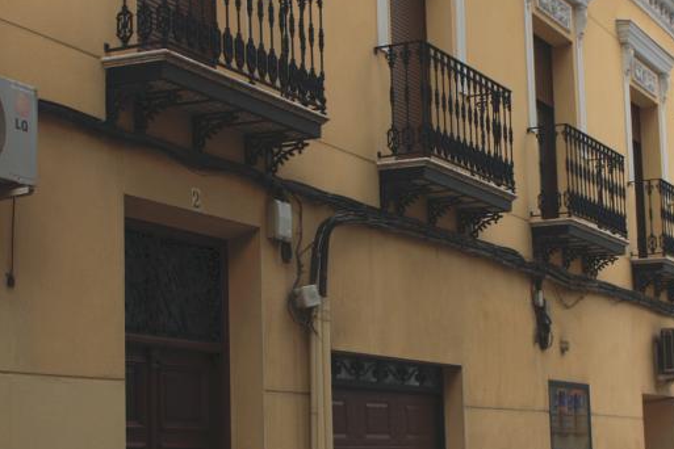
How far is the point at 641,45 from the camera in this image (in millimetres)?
18482

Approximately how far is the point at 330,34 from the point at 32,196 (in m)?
3.96

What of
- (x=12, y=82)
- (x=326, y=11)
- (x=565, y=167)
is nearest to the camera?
(x=12, y=82)

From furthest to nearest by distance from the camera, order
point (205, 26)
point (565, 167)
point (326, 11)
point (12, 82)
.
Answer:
point (565, 167), point (326, 11), point (205, 26), point (12, 82)

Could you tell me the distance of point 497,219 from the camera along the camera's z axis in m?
13.2

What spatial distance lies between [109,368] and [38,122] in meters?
1.51

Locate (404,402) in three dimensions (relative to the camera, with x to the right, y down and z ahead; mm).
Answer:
(598, 1593, 12125)

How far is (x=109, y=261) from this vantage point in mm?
8304

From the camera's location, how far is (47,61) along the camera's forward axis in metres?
7.94

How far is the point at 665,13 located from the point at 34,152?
14.8 metres

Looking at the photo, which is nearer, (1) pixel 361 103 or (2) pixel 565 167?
(1) pixel 361 103

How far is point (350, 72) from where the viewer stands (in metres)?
11.3

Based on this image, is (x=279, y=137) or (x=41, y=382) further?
(x=279, y=137)

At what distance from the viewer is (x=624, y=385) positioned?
1698 cm

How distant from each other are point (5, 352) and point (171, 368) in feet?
6.99

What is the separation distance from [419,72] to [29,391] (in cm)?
563

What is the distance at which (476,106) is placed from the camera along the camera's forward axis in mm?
12677

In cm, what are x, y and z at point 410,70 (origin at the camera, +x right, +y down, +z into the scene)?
(66, -138, 1216)

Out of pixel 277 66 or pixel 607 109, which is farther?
pixel 607 109

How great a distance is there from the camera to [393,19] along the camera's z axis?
41.6 ft

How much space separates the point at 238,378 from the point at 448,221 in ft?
11.8

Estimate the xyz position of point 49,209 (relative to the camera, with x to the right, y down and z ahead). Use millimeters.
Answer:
(-1611, -82, 7838)

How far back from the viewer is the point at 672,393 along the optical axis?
18.7 meters
